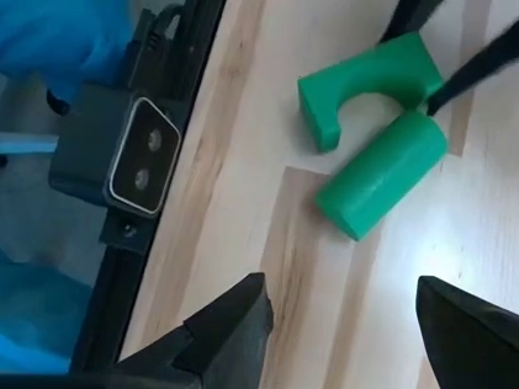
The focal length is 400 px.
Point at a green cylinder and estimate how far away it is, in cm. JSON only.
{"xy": [376, 179], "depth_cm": 17.7}
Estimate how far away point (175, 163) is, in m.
0.20
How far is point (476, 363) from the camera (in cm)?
7.7
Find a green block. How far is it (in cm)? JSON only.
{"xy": [392, 70], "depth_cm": 18.7}
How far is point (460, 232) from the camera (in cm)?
20.0
